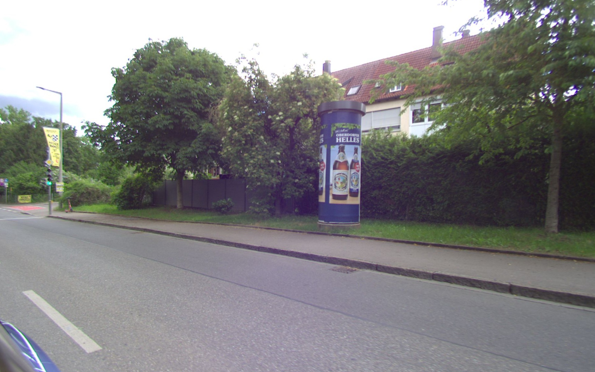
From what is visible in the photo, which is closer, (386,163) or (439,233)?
(439,233)

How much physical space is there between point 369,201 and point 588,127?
22.6ft

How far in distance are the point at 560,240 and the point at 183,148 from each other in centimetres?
1529

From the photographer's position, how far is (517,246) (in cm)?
744

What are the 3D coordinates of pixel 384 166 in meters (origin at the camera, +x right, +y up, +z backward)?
(3.38, 0.73, -12.68)

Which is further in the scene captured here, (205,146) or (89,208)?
(89,208)

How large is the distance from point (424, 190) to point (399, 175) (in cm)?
101

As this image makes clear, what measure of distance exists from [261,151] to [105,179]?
1937 inches

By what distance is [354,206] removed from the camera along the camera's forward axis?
10447mm

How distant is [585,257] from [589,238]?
4.74ft

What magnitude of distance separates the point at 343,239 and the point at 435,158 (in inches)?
182

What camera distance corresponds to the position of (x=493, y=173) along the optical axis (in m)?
10.3

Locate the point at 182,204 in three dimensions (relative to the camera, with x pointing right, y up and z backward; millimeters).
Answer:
(-7228, -1144, -20207)

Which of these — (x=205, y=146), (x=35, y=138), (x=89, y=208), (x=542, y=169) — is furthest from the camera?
(x=35, y=138)

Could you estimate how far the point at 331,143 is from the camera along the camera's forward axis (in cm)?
1044

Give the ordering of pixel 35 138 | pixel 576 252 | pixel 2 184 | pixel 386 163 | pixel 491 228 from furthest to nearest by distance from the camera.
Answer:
pixel 35 138
pixel 2 184
pixel 386 163
pixel 491 228
pixel 576 252

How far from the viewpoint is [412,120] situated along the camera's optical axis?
19.7m

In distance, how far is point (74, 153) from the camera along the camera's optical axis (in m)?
61.1

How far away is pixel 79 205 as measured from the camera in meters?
28.5

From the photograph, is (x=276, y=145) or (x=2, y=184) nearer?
(x=276, y=145)

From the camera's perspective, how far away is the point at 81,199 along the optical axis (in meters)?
28.6

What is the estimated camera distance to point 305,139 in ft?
43.4

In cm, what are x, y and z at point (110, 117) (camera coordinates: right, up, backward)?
(-1136, 404, -1936)
